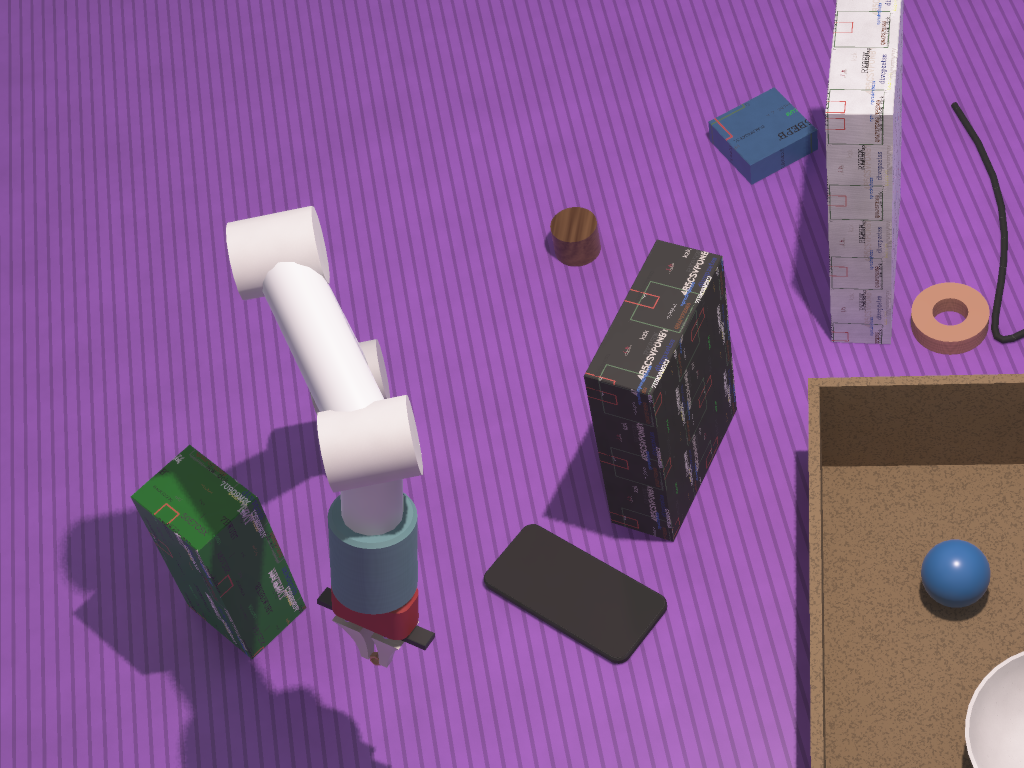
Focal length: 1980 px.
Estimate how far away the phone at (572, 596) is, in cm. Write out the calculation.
Real size: about 7.3 cm
Endpoints: (554, 627), (595, 558)
Size in the image = sqrt((595 - 554)^2 + (627 - 558)^2) = 80 px
Distance from the camera = focal length * real size / size in the image = 1980 * 7.3 / 80 = 180.7 cm
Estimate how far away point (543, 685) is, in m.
1.648
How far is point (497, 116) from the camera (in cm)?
206.2
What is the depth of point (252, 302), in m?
1.954
